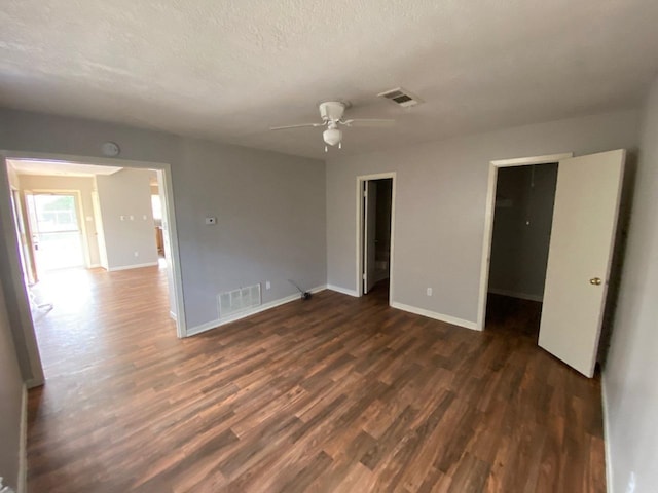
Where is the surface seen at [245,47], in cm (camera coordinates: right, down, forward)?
(-44, -104, 143)

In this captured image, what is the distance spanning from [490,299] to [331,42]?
184 inches

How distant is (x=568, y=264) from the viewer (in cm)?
265

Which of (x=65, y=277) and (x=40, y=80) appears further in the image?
(x=65, y=277)

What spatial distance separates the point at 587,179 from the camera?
8.04ft

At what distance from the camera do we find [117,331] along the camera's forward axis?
351 cm

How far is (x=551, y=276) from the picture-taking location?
2826 millimetres

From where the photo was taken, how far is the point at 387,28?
1275 millimetres

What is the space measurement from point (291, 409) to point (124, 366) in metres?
1.85

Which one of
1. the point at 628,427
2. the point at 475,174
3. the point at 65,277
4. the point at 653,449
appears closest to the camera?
the point at 653,449

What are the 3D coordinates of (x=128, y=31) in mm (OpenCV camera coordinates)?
(-947, -1015, 1287)

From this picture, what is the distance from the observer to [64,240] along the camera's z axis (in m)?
7.23

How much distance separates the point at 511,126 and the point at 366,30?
95.4 inches

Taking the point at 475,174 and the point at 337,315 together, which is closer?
the point at 475,174

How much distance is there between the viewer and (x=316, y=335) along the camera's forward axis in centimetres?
337

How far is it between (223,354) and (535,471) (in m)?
2.72

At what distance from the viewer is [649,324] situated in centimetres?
140

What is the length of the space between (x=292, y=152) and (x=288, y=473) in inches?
148

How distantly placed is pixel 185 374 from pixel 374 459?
189cm

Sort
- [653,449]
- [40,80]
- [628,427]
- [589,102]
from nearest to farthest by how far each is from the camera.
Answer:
[653,449], [628,427], [40,80], [589,102]

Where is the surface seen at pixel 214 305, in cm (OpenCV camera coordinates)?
(-153, 79, 365)

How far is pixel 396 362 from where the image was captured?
278cm

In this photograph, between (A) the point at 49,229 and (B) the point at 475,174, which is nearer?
(B) the point at 475,174
